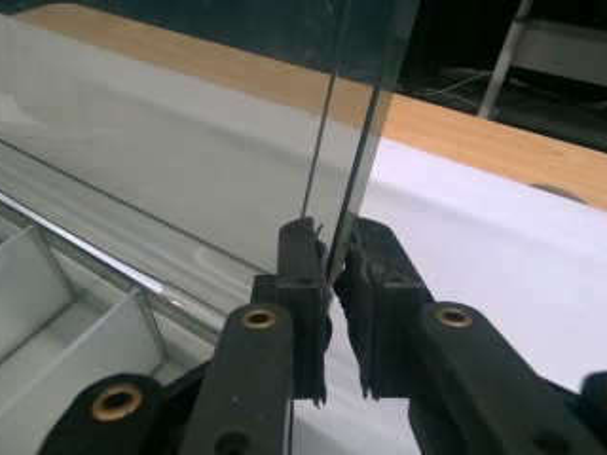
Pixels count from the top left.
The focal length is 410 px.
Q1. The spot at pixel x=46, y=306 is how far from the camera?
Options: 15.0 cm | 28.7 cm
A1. 15.0 cm

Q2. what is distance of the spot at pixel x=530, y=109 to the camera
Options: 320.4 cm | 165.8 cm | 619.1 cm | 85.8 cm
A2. 165.8 cm

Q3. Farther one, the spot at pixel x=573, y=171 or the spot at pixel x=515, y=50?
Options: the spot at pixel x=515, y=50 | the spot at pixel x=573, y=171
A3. the spot at pixel x=515, y=50

